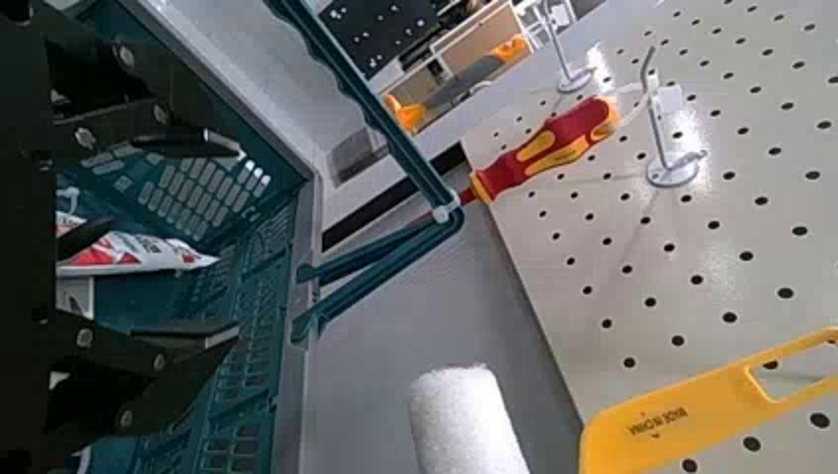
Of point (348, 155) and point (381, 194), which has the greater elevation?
point (348, 155)
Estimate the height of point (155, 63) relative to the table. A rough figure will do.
29 centimeters
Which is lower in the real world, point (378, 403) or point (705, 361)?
point (378, 403)
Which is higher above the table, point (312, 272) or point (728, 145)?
point (312, 272)
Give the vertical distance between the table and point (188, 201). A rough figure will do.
20 centimeters
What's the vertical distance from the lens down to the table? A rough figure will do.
29 centimeters
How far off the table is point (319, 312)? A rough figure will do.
15 centimeters
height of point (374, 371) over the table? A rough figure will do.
0 centimeters
